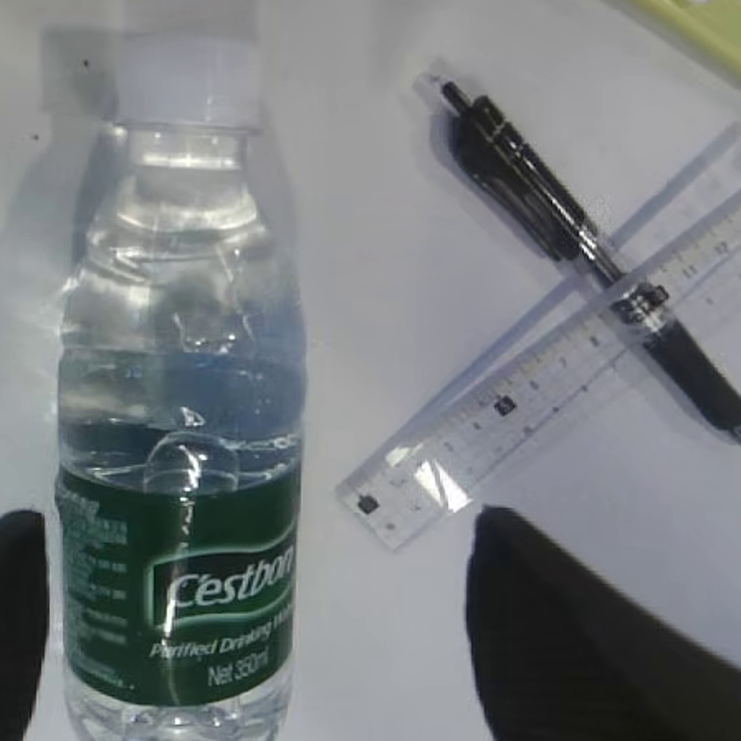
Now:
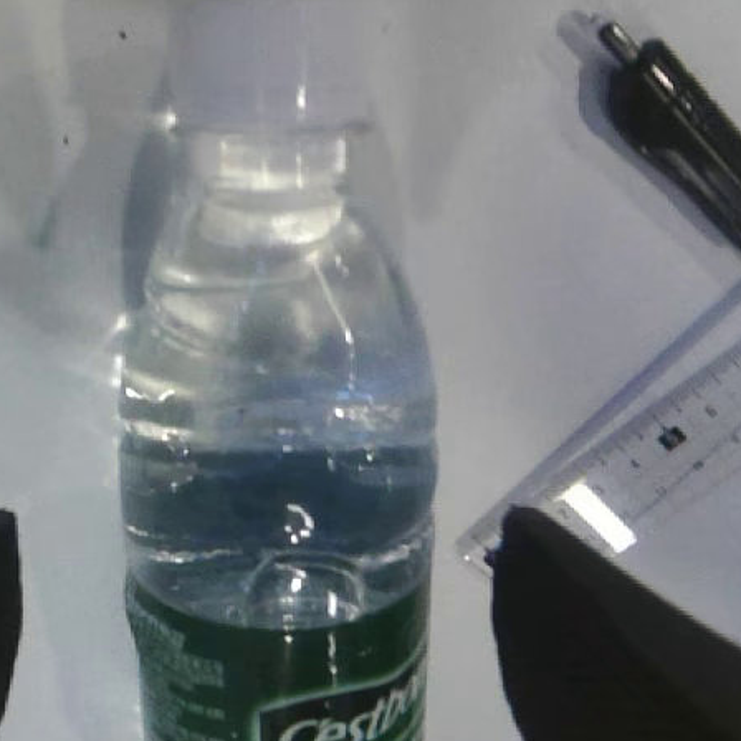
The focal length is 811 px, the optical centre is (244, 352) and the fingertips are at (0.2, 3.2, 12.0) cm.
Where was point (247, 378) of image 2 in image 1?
[161, 300]
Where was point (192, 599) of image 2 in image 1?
[106, 474]
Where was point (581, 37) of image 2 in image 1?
[430, 92]
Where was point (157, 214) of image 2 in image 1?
[103, 193]
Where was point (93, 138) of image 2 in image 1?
[57, 136]
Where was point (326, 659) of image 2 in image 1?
[207, 523]
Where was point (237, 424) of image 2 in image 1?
[151, 334]
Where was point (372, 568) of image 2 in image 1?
[248, 455]
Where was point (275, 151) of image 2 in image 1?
[191, 140]
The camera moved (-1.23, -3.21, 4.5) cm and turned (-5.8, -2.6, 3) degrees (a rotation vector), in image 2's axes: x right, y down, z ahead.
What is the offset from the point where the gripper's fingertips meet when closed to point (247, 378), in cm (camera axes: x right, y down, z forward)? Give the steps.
Match in image 1: (161, 300)
Lens distortion: small
Without the rotation = (161, 300) rotated by (5.8, 2.6, -3) degrees = (193, 221)
Parallax in y = 221 - 378 = -157 px
Pixels from centre = 221 - 352 = -131 px
Depth = (focal length × move down - pixels from centre × move ahead) / parallax = (811 × (-3.21) - (-131) × 4.5) / (-157) = (-2603.31 - (-589.5)) / (-157) = -2013.81 / (-157) = 12.8 cm
Right of the camera = (x - centre x) × depth / focal length = (247 - 244) × 12.8 / 811 = 0.0 cm
Down from the camera = (y - centre y) × depth / focal length = (378 - 352) × 12.8 / 811 = 0.4 cm
From the fingertips = (right, down, depth) - fingertips = (0.0, 0.4, 12.8) - (0.2, 3.2, 12.0) = (-0.2, -2.8, 0.8) cm
Would the fingertips close on that exact spot? no
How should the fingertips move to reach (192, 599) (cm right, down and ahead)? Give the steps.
Match in image 1: (106, 474)
Lens distortion: small
Without the rotation = (106, 474) rotated by (5.8, 2.6, -3) degrees = (149, 396)
Parallax in y = 396 - 599 = -203 px
Pixels from centre = 396 - 352 = 44 px
Depth = (focal length × move down - pixels from centre × move ahead) / parallax = (811 × (-3.21) - 44 × 4.5) / (-203) = (-2603.31 - 198) / (-203) = -2801.31 / (-203) = 13.8 cm
Right of the camera = (x - centre x) × depth / focal length = (192 - 244) × 13.8 / 811 = -0.9 cm
Down from the camera = (y - centre y) × depth / focal length = (599 - 352) × 13.8 / 811 = 4.2 cm
From the fingertips = (right, down, depth) - fingertips = (-0.9, 4.2, 13.8) - (0.2, 3.2, 12.0) = (-1.1, 1.0, 1.8) cm
Would the fingertips close on that exact spot? maybe
